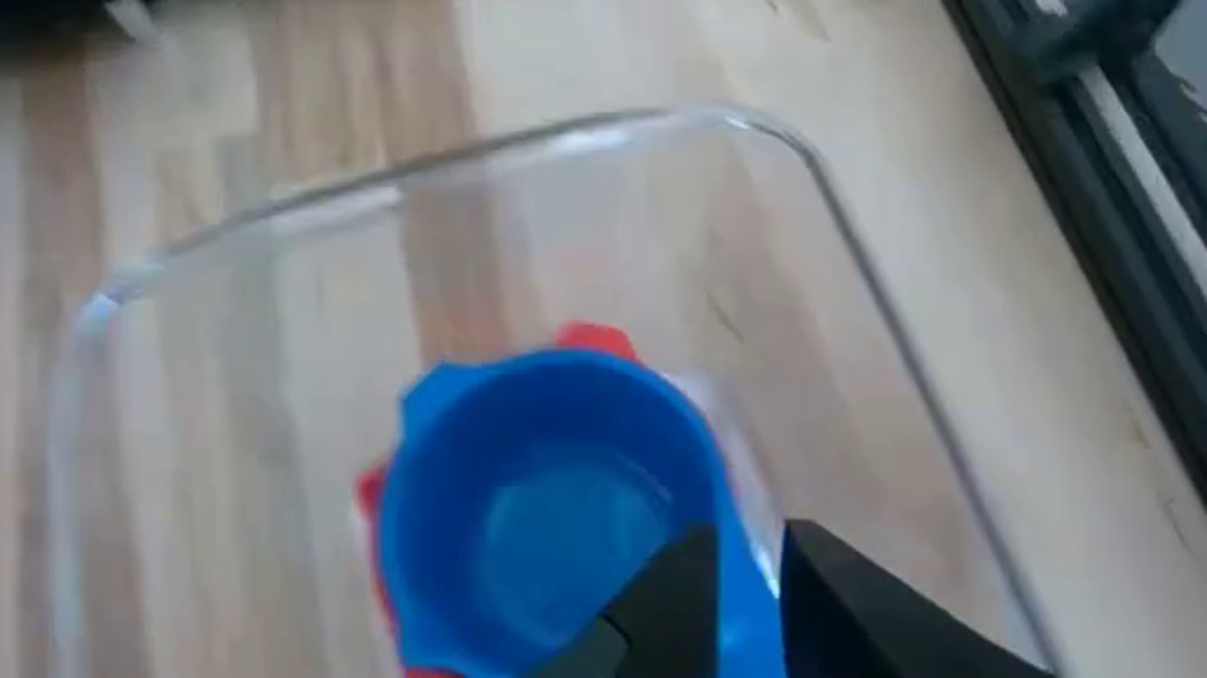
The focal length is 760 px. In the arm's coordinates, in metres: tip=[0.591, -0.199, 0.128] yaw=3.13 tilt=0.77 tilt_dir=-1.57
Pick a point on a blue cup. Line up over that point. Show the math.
Blue cup: at (534, 527)
Going straight down, the gripper lands at: (721, 659)
Gap right in the picture ~ -0.050 m
Gap up in the picture ~ 0.029 m
Picture right, in the arm's axes = (cos(yaw), sin(yaw)) = (cos(3.13), sin(3.13)) = (-1.000, 0.012)
Picture up, in the arm's axes = (-sin(yaw), cos(yaw)) = (-0.012, -1.000)
Move = gap right * picture right + gap up * picture up = -0.050 * (-1.000, 0.012) + 0.029 * (-0.012, -1.000) = (0.050, -0.030) m
Goal = tip + move = (0.591, -0.199) + (0.050, -0.030) = (0.641, -0.229) m
Length of the move = sqrt(0.050**2 + (-0.030)**2) = 0.058 m
Lined up to begin with (within 0.02 m)? 0.058 >= 0.02, so no
